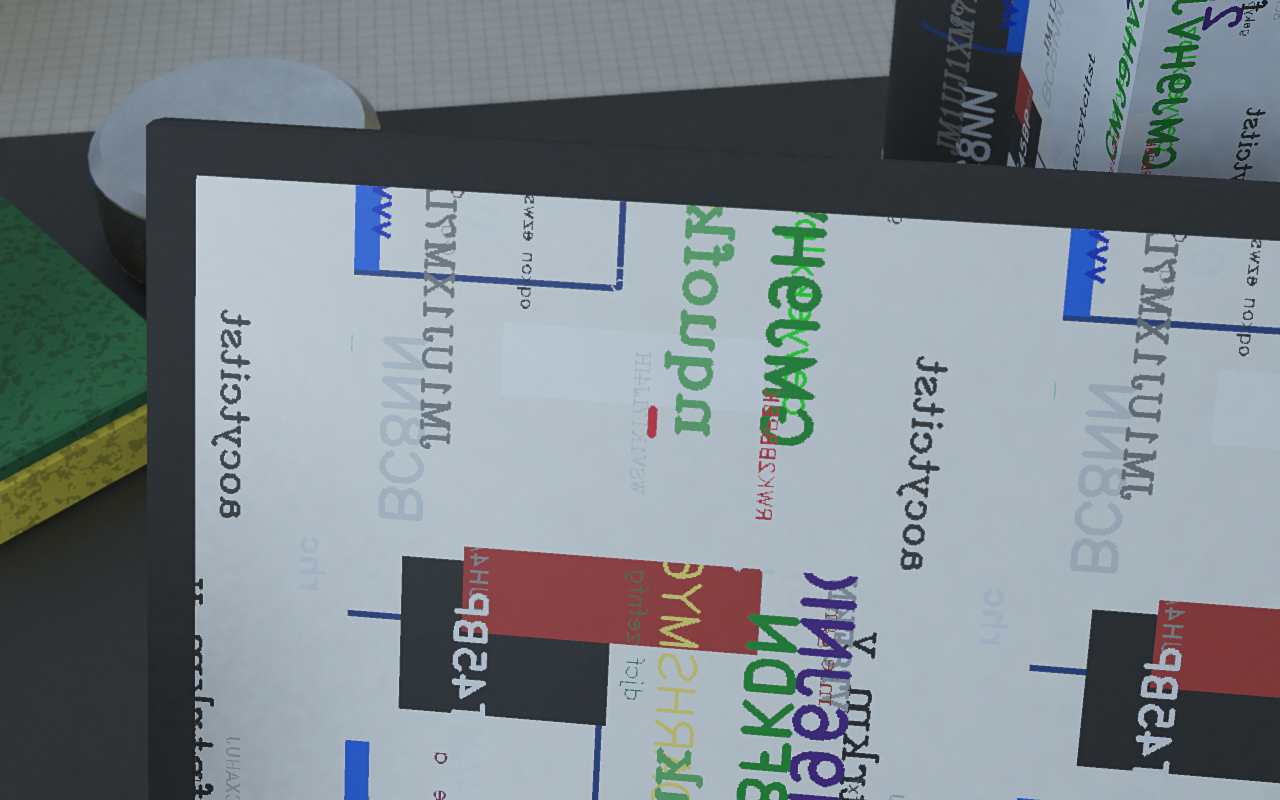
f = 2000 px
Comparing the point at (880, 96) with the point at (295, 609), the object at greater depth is the point at (880, 96).
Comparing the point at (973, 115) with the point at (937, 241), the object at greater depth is the point at (973, 115).
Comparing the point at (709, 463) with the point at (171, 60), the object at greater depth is the point at (171, 60).
